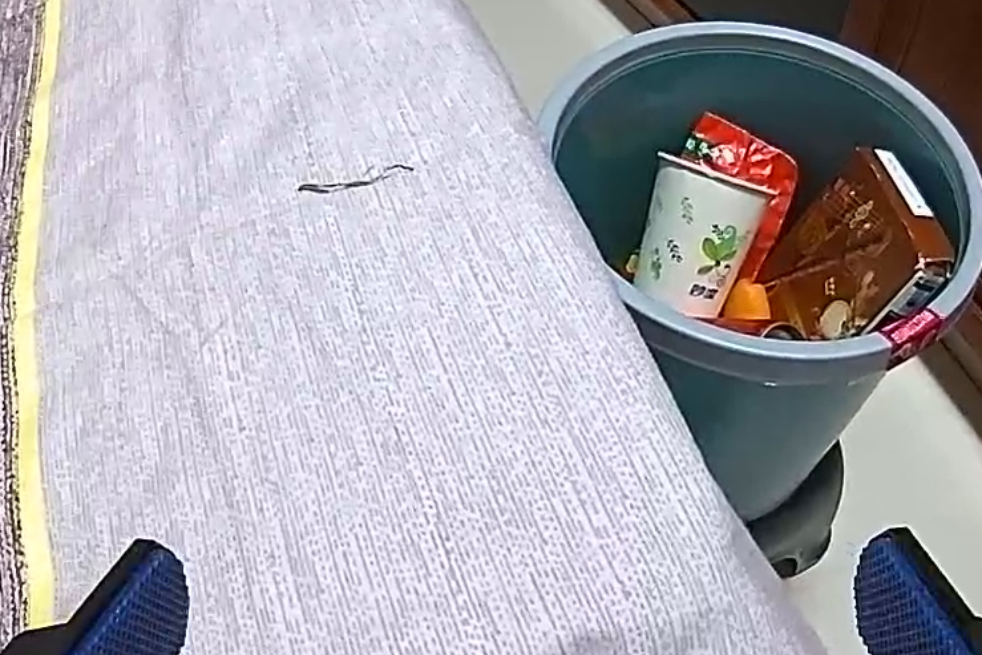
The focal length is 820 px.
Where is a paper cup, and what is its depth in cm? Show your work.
Position in the image: (699, 230)
Opposite edges: (646, 222), (743, 257)
Span in the image = √((743 − 646)² + (257 − 222)²) = 103 px
True span ≈ 5.6 cm
Depth = focal length × true span / span in the image = 820 × 5.6 / 103 = 44.6 cm
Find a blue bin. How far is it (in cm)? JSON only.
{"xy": [766, 409], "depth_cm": 37.8}
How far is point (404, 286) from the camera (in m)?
0.271
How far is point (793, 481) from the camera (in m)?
0.505
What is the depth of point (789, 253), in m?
0.457
